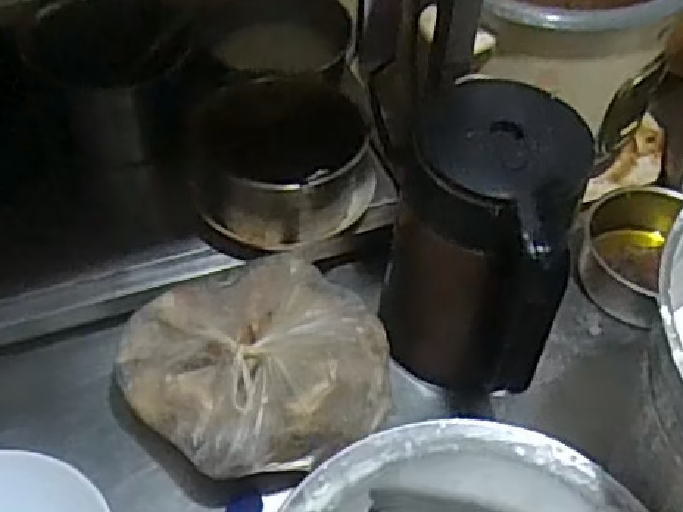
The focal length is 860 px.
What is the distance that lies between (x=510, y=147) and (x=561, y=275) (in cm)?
10.6

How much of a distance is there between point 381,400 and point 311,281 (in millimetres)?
110

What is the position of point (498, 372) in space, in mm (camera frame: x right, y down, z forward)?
(123, 92, 679)

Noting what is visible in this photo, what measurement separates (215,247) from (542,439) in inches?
13.65

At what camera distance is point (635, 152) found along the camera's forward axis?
37.79 inches

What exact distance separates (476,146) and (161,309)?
27.8cm

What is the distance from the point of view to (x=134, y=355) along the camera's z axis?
685 millimetres

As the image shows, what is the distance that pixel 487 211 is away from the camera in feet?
1.998

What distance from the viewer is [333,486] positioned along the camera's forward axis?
0.550m

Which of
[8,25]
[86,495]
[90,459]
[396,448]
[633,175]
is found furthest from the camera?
[633,175]

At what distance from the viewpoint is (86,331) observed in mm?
758

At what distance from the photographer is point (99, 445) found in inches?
28.36

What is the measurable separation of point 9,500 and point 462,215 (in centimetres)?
39.2

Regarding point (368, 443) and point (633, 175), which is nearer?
point (368, 443)

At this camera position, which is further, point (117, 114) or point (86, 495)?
point (117, 114)

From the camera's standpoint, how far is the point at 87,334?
75.7 centimetres

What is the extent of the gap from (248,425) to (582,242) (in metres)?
0.393

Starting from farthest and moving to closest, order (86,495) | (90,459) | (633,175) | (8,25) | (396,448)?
(633,175)
(8,25)
(90,459)
(86,495)
(396,448)

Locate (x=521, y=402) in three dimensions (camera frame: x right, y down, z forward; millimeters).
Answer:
(159, 130, 763)

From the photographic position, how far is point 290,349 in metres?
0.640

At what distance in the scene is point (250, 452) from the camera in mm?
627

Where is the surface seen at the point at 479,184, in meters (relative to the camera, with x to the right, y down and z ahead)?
(0.096, -0.050, 0.604)

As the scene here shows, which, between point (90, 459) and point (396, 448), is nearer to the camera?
point (396, 448)
